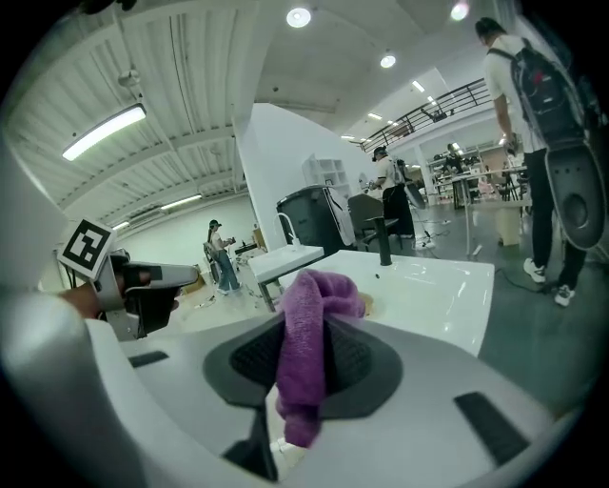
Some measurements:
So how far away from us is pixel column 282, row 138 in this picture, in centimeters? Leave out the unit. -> 241.2
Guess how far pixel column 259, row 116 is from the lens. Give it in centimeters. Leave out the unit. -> 219.9
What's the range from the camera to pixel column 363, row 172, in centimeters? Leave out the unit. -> 342.9
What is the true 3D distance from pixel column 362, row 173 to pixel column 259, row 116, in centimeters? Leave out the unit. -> 273.3
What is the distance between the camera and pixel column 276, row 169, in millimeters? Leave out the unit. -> 2341
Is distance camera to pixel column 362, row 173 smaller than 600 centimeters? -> Yes.
